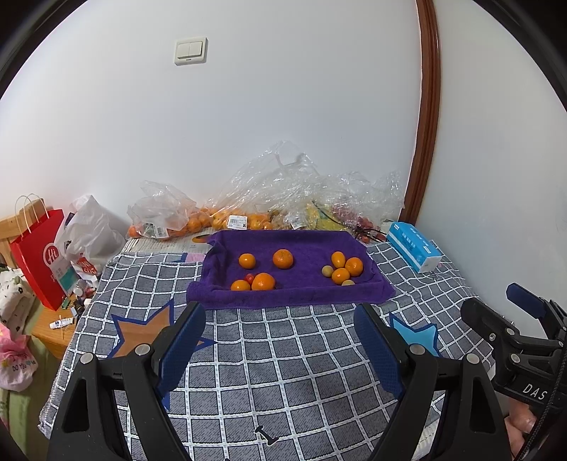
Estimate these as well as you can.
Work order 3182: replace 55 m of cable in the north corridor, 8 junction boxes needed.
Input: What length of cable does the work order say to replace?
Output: The work order says to replace 55 m of cable.
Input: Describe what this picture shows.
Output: Black gripper fingers reach over a table with a patterned cloth, where a purple tray holds round orange items in front of clear plastic bags by a white wall.
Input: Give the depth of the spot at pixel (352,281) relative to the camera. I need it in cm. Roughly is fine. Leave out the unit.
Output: 43
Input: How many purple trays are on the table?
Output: One purple tray
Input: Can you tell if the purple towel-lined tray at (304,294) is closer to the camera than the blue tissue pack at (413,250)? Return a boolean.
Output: True
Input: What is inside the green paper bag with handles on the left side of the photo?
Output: The paper bag with handles on the left is red, not green, and its contents can't be seen.
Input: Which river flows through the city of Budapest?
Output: The Danube flows through Budapest.
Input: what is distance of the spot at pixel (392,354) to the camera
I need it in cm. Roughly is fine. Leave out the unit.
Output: 7
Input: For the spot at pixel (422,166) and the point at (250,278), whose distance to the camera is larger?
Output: spot at pixel (422,166)
